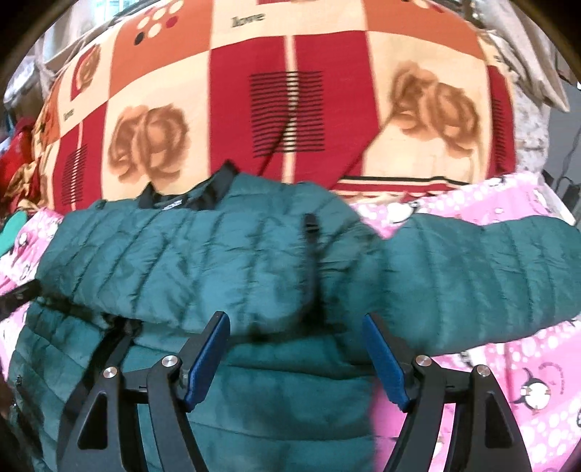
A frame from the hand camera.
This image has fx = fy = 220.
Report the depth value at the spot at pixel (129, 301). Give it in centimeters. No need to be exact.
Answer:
16 cm
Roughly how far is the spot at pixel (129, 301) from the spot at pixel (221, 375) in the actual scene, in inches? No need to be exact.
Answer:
4 in
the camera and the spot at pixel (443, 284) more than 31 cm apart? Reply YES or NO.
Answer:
NO
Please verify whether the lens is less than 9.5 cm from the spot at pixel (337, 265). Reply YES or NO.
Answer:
NO
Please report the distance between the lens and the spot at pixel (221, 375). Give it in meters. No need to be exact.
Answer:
0.14 m
